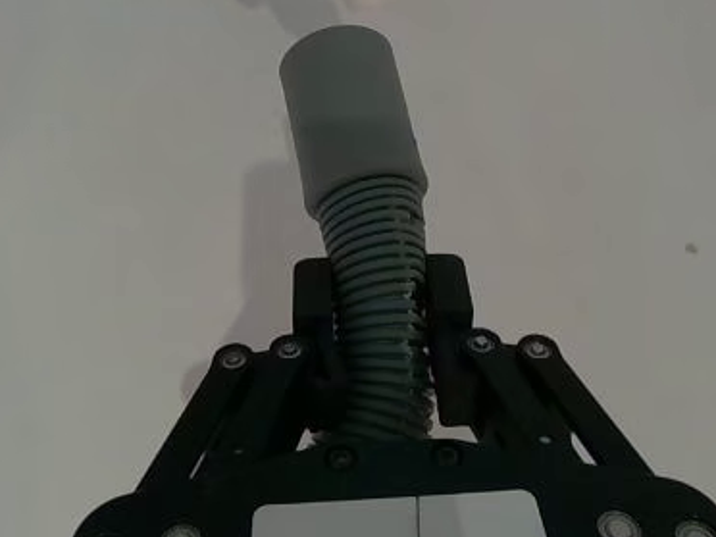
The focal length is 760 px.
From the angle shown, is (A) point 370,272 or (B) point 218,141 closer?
(A) point 370,272

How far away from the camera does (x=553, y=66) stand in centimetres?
31.3

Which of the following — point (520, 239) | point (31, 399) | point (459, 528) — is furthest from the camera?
point (520, 239)

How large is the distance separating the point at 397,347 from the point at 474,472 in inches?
1.76

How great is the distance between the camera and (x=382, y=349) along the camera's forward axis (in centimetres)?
15.8

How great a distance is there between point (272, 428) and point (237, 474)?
20 millimetres

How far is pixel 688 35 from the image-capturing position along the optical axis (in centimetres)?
33.9

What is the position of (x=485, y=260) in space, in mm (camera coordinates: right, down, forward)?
(45, -3, 269)

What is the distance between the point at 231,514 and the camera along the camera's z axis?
111 mm

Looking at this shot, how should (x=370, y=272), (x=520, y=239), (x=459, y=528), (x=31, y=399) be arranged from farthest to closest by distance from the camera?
1. (x=520, y=239)
2. (x=31, y=399)
3. (x=370, y=272)
4. (x=459, y=528)

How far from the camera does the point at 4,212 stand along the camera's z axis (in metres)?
0.244

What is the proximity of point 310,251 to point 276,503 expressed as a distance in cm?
15.0

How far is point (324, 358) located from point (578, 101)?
202 millimetres

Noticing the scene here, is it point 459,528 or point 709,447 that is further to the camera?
point 709,447

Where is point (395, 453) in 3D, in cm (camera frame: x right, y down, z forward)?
(0.6, 2.9, 12.0)

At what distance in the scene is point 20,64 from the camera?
0.872 ft

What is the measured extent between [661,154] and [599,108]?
31mm

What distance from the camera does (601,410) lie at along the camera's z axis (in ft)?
0.460

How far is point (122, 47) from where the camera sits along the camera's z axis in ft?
0.908

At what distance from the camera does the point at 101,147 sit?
25.9 cm

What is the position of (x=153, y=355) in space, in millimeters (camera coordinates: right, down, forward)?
(-63, 26, 235)

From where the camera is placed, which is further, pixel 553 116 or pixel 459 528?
pixel 553 116
